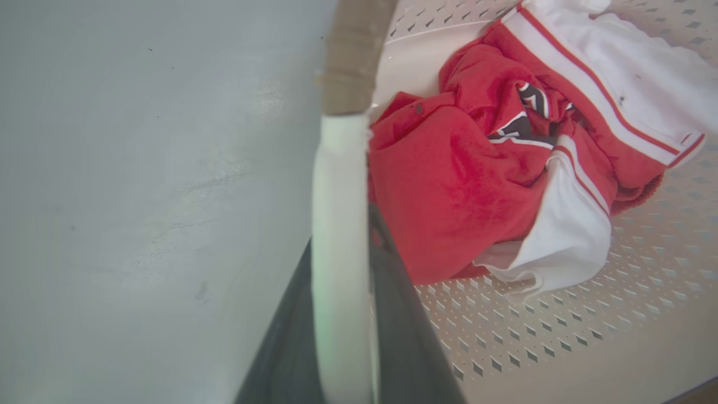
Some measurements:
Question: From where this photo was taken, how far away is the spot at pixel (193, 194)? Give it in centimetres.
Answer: 23.4 cm

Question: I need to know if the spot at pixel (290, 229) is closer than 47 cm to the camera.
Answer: yes

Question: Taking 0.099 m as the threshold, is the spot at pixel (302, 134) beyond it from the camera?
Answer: yes

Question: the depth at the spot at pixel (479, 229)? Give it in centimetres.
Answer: 19.0 cm

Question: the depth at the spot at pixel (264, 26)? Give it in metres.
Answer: 0.207 m

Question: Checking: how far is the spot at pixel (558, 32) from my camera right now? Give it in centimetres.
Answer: 18.3 cm

